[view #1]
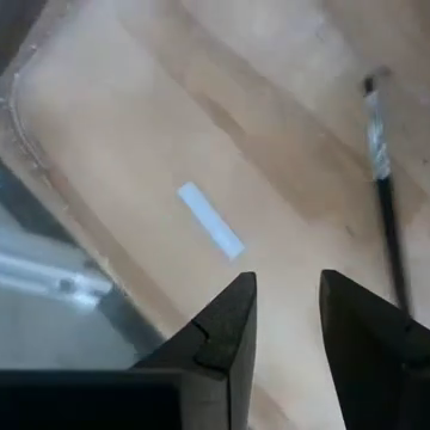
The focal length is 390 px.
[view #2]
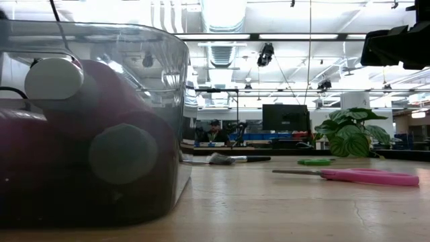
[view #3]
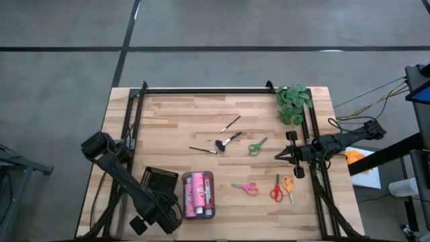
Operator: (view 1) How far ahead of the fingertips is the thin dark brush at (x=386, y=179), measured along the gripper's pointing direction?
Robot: 55 mm
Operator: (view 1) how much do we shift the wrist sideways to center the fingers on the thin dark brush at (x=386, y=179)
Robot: Right: 44 mm
